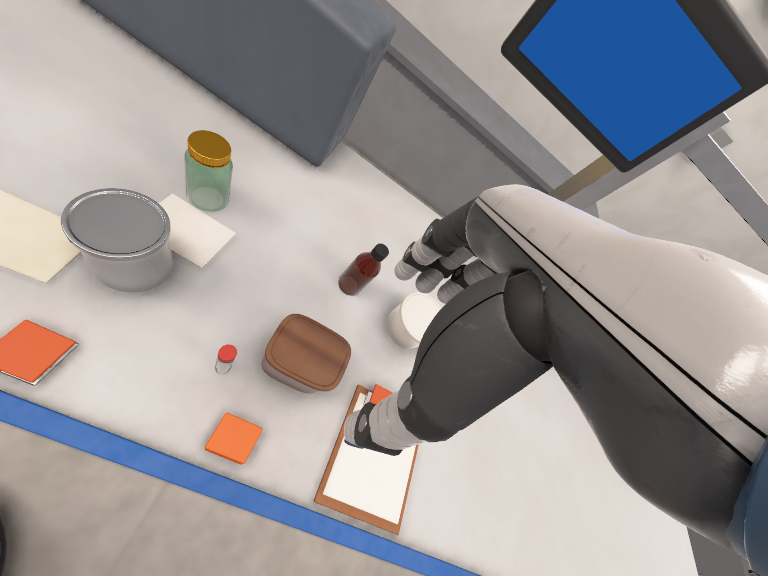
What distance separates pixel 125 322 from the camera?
0.427 m

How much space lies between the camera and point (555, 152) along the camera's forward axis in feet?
9.491

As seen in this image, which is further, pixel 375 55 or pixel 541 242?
pixel 375 55

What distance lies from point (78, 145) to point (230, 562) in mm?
1329

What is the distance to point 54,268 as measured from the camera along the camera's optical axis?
410 mm

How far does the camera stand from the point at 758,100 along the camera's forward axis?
2.209m

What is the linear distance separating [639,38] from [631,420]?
1.780 ft

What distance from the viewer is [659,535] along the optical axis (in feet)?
2.661

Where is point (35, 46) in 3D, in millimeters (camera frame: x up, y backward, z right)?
(430, -523, -620)

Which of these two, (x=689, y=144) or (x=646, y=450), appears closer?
(x=646, y=450)

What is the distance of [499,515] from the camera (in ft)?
1.955

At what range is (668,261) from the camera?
6.9 centimetres

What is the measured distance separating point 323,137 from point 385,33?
22.6 cm

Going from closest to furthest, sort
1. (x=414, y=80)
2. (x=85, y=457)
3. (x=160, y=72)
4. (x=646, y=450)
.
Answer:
(x=646, y=450) → (x=160, y=72) → (x=85, y=457) → (x=414, y=80)

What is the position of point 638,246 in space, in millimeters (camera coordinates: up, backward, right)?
(11, -76, 66)

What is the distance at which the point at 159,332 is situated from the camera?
442mm

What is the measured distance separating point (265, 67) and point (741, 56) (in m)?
0.730

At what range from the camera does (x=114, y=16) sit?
60.1cm

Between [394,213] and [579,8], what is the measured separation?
515mm

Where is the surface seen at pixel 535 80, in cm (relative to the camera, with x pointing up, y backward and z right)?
(31.3, -44.4, 22.9)

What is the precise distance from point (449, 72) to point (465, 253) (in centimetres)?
225.2

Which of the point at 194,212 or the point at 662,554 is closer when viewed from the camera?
the point at 194,212

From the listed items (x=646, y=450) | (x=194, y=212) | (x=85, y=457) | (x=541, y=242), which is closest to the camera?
(x=646, y=450)
